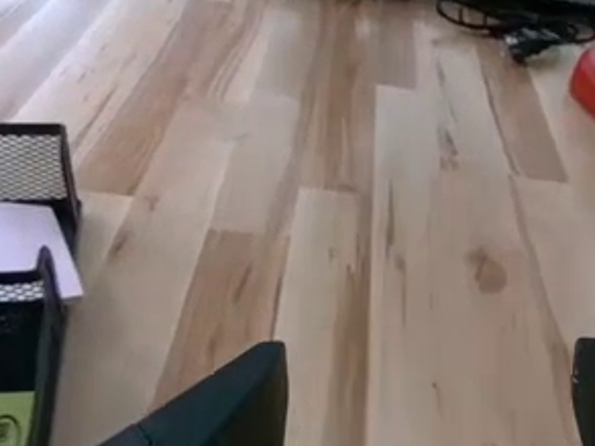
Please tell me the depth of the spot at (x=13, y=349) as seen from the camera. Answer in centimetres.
I'd estimate 27.7cm.
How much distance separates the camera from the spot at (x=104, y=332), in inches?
Its depth is about 11.9in.
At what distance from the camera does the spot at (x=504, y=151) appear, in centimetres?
I'd estimate 44.8cm.
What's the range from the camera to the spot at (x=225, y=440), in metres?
Somewhere near 0.074m.
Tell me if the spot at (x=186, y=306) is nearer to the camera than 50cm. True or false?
true
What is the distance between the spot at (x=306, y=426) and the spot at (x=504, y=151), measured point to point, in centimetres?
Roughly 26.3cm.
